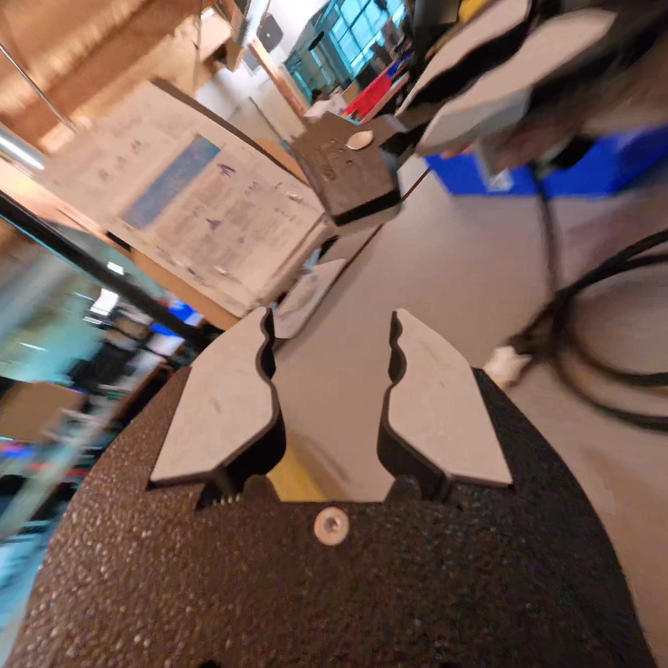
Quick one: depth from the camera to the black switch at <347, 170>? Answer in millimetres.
Its depth is about 155 millimetres.
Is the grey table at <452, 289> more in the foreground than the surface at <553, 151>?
No
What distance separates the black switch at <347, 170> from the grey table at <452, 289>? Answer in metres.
Close to 0.230 metres.
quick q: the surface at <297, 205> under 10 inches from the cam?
No
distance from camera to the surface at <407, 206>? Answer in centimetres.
59.2 centimetres.
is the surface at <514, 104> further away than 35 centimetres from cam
No
